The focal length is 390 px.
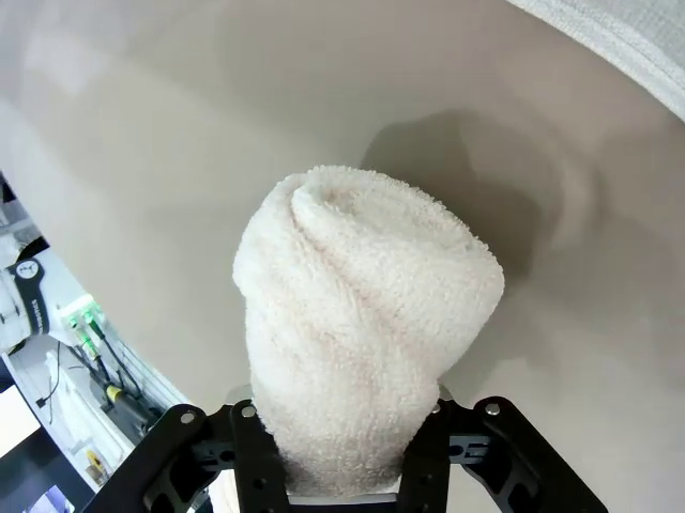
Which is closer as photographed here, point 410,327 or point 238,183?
point 410,327

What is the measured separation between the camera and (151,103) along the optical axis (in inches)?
7.55

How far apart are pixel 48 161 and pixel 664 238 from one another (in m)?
0.435

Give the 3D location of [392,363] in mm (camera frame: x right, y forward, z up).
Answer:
(12, 89, -24)

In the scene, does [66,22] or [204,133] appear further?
[66,22]

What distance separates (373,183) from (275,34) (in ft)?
0.308

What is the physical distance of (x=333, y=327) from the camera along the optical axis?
0.087 meters

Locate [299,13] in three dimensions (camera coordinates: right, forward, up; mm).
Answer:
(-18, 138, 105)

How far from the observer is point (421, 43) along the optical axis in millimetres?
123

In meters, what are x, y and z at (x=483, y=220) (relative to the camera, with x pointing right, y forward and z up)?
(0.052, 0.136, 0.016)

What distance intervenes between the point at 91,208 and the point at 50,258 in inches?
14.08

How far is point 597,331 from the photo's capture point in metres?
0.127

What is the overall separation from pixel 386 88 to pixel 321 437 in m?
0.120

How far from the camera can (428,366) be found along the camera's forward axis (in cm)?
9.3

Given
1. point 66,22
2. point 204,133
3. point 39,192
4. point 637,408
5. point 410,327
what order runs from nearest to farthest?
point 410,327, point 637,408, point 204,133, point 66,22, point 39,192

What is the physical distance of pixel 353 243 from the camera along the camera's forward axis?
0.291ft

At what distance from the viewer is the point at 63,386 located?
774 millimetres

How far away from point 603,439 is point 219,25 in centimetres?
26.8

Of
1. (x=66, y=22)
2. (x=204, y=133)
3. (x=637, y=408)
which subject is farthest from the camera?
(x=66, y=22)

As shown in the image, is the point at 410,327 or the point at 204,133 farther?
the point at 204,133

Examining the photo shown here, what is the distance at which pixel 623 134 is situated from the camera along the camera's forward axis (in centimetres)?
10.2

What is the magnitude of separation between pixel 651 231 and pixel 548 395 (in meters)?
0.082

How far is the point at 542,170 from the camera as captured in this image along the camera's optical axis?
0.394ft
